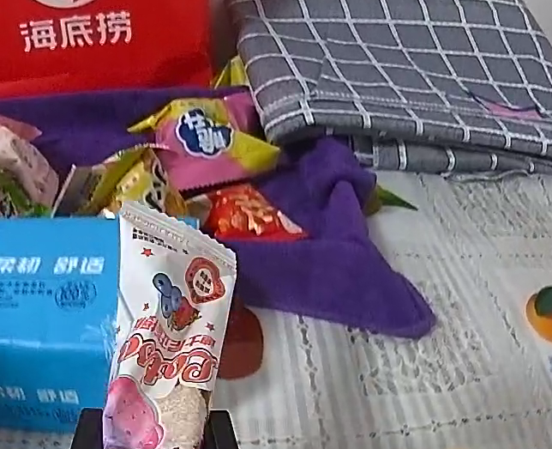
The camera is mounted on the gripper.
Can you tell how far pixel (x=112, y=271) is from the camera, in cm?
20.5 centimeters

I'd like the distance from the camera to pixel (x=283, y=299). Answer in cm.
27.4 centimeters

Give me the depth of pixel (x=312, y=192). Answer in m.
0.340 meters

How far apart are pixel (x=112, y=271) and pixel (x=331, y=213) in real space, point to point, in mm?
152 millimeters

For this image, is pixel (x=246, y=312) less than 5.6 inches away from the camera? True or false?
false

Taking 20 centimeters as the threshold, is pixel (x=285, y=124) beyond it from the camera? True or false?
true

